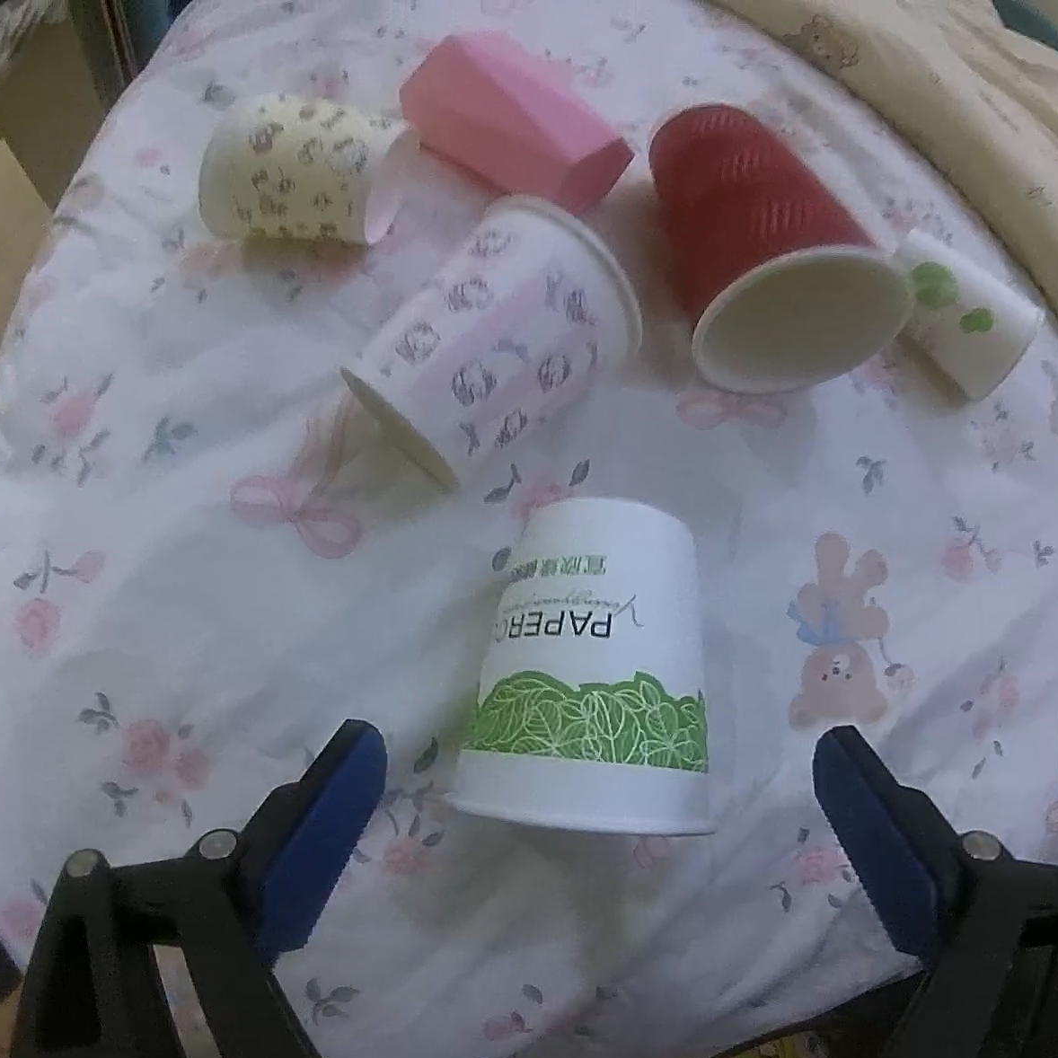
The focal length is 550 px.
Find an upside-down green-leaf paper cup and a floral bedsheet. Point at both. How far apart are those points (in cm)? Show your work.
Upside-down green-leaf paper cup: pixel (595, 683), depth ≈ 11.9 cm
Floral bedsheet: pixel (146, 585), depth ≈ 13.7 cm
Offset in the image plane ≈ 15.0 cm
Depth offset = 13.7 - 11.9 = 1.8 cm
Straight-line distance = sqrt(offset in the image plane^2 + depth offset^2) = sqrt(15.0^2 + 1.8^2) = 15.1 cm
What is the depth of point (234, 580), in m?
0.149
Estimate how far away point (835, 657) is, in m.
0.197
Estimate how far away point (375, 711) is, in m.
0.155
